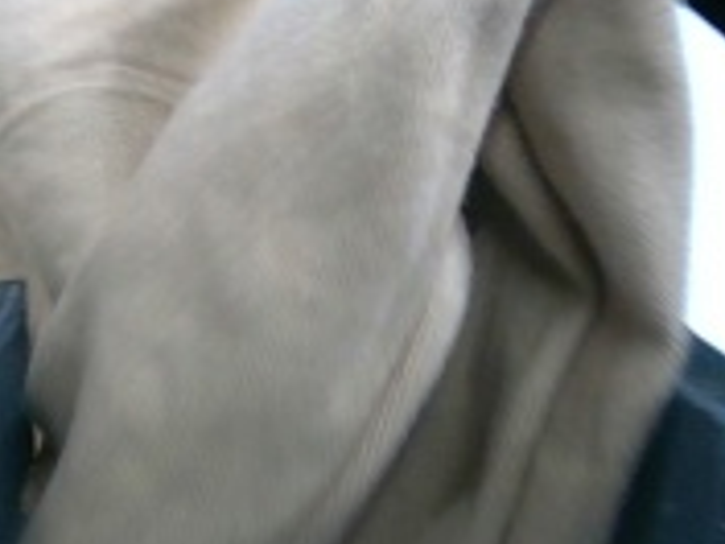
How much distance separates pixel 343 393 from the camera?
0.07 meters

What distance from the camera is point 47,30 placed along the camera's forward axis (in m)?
0.14

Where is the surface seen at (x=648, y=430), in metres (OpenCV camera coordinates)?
(0.024, 0.014, 0.083)

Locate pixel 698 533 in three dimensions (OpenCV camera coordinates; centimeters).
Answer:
(2.7, 2.1, 7.8)

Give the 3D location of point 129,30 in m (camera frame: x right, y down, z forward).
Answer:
(-0.040, -0.041, 0.148)

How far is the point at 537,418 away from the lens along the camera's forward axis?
81 mm

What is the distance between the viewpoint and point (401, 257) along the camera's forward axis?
0.07 metres

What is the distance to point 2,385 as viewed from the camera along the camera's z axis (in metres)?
0.09

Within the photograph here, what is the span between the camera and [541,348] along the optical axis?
0.270 ft

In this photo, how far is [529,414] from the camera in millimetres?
81

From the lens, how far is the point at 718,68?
14.67 inches

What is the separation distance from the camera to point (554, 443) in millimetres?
82
